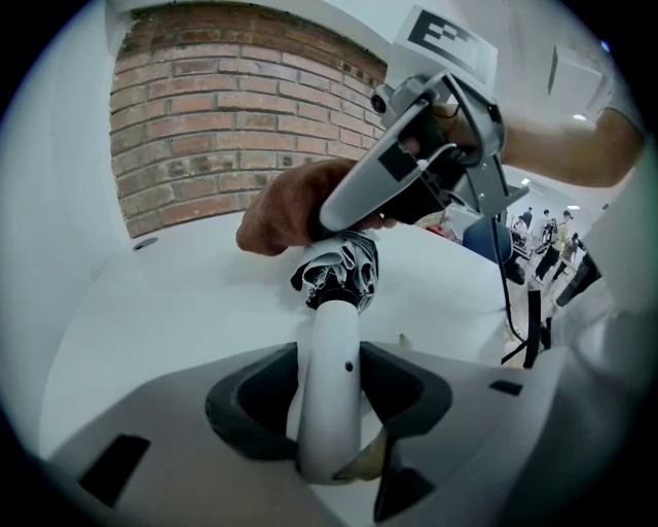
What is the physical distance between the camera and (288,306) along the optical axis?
162mm

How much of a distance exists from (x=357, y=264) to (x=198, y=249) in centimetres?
28.9

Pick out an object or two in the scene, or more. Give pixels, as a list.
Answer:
- cloth (283, 207)

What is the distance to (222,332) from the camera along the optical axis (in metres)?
0.126

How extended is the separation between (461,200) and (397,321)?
0.128 m

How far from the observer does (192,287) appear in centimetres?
16.7

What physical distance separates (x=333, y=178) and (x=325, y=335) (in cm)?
11.2

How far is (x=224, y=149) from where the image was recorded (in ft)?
1.076

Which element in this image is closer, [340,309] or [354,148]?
[340,309]

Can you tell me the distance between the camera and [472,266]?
272mm

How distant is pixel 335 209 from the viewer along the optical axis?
10.1cm

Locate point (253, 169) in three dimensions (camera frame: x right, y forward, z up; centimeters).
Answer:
(-22.2, 40.4, 29.3)

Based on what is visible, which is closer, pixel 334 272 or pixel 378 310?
pixel 334 272

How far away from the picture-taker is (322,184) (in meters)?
0.104

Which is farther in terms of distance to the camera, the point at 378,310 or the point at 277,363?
the point at 378,310

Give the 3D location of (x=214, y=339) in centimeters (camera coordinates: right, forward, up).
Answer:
(-10.4, 11.9, -6.8)

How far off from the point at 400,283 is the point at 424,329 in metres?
0.076

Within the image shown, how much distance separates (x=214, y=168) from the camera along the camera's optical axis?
1.109ft
